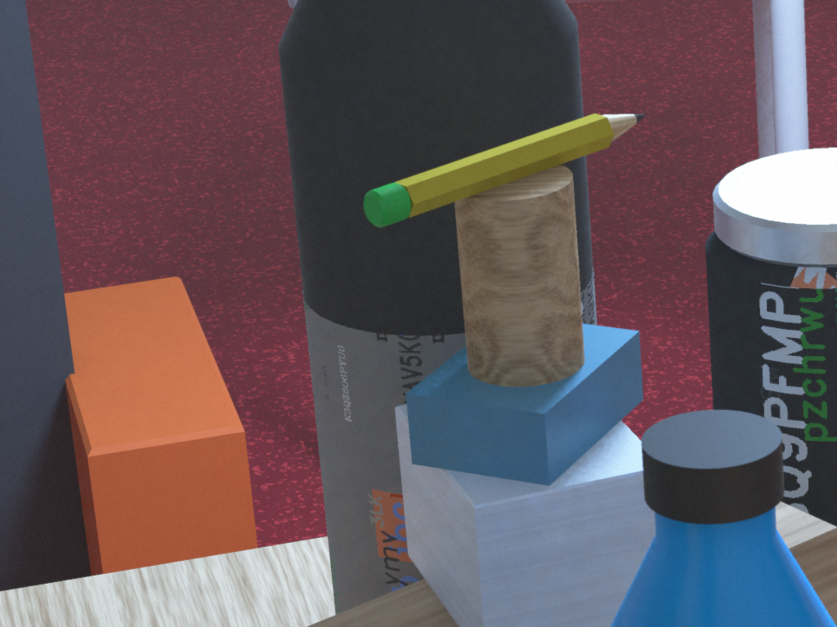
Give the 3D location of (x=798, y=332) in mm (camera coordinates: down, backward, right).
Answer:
(6, -985, 122)

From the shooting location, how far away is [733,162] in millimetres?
3383

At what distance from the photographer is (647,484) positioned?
65.3 centimetres

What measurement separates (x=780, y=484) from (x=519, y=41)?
24.8 centimetres

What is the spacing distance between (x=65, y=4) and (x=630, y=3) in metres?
0.787

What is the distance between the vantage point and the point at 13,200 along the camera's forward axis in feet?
7.377

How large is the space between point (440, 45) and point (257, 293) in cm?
228.1

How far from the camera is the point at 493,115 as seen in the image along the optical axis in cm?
86.5

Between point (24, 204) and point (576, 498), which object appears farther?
point (24, 204)

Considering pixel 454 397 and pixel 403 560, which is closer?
pixel 454 397

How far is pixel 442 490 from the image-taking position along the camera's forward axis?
0.836m

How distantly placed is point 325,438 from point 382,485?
0.089 ft

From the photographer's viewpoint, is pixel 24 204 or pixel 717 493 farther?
pixel 24 204

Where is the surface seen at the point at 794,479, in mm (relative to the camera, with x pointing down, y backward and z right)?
(55, -1006, 124)

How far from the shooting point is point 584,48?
12.524 feet

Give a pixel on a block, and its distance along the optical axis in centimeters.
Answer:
[525, 416], 81.0 centimeters

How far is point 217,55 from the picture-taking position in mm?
3914

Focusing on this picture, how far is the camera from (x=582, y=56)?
3.787 metres
